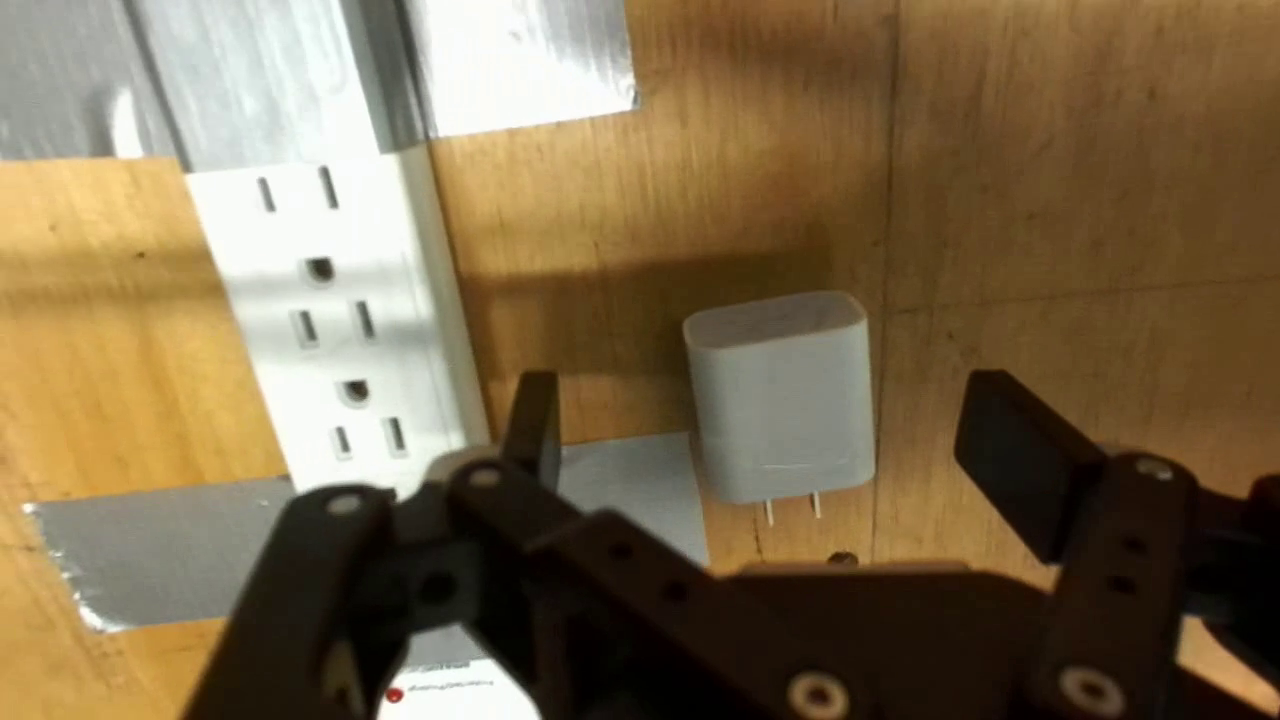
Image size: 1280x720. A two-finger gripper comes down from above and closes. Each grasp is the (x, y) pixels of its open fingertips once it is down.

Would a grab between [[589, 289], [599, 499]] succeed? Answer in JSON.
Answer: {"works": false, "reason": "misses"}

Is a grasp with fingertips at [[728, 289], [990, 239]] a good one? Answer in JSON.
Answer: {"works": false, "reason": "finger_hits_object"}

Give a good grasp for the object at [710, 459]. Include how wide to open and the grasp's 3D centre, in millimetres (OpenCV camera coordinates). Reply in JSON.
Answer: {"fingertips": [[649, 403], [894, 363]], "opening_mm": 63, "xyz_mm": [33, 5, 189]}

